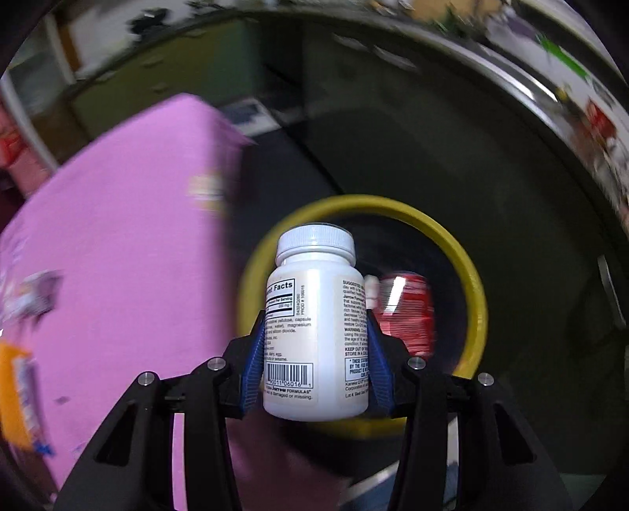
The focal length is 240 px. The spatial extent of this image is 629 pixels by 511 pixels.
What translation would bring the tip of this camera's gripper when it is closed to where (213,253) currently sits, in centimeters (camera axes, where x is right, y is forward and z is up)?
(-7.8, 4.8, 4.1)

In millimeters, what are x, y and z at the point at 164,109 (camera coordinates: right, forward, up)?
(-216, 254, 220)

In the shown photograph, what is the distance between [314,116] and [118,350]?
104.0 cm

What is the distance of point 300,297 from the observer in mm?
94

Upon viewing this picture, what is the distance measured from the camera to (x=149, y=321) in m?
0.150

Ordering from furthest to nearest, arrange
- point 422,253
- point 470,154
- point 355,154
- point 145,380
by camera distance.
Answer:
point 355,154, point 470,154, point 422,253, point 145,380

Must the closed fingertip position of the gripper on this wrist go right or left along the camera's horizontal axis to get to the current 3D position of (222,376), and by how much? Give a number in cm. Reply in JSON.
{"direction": "left", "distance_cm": 3.1}

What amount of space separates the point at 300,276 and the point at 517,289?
516mm

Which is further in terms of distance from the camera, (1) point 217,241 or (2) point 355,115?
(2) point 355,115

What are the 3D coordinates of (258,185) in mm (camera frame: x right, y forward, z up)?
(-265, 1141, 368)

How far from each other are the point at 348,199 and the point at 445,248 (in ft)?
0.390

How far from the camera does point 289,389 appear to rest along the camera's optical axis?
0.081m

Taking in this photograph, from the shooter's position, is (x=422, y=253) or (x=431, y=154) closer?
(x=422, y=253)

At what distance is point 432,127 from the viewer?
415 mm

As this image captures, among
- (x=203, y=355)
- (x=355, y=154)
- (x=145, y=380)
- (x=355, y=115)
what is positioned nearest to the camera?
(x=145, y=380)

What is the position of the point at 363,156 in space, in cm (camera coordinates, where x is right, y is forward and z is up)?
(17.1, 73.8, 34.1)

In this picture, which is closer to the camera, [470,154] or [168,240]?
[168,240]

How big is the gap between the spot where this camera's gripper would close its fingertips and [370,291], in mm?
156

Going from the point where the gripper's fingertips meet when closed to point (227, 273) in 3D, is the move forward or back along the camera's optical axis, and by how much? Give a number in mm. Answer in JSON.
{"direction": "forward", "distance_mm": 57}

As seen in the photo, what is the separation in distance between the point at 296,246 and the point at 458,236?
1.743 feet

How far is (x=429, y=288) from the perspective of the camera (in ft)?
0.858

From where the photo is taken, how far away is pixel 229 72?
1.249 metres

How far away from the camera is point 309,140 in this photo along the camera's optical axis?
1083mm

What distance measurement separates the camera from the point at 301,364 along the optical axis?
3.27 inches

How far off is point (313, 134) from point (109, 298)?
3.503 feet

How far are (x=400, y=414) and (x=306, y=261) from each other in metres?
0.070

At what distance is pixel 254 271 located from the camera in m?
0.215
